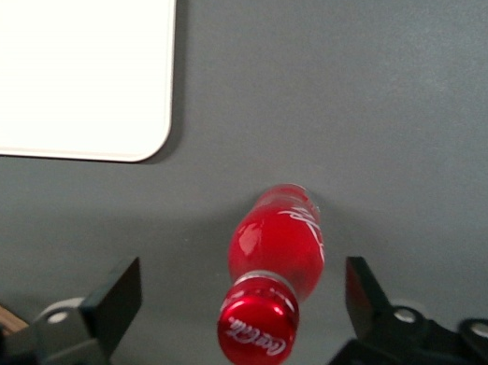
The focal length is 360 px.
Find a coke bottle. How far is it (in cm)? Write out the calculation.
Pixel: (277, 245)
Endpoints: (229, 269), (316, 282)
Size in the image = sqrt((316 - 229)^2 + (282 - 269)^2) = 88 px
True size ≈ 4.4 cm
Distance = focal length * true size / size in the image = 360 * 4.4 / 88 = 18.0 cm
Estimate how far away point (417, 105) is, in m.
0.288
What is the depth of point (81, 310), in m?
0.104
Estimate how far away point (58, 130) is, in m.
0.313
